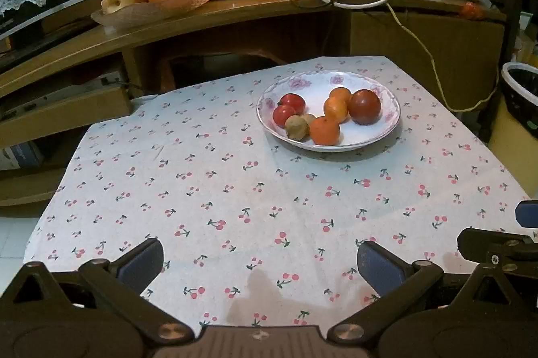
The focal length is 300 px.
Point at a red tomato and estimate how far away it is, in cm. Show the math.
Pixel: (292, 99)
Endpoints: (282, 96), (304, 108)
Apparent span = sqrt((304 - 282)^2 + (108 - 96)^2) = 25 px
Actual span: about 3.2 cm
Depth = focal length * actual span / apparent span = 300 * 3.2 / 25 = 38.4 cm
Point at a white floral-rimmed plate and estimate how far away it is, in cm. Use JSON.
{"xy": [314, 86], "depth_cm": 41.7}
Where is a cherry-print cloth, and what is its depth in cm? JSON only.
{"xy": [260, 224], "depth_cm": 27.8}
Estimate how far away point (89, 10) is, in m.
0.64
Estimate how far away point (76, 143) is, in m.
0.66
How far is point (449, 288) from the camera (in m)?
0.08
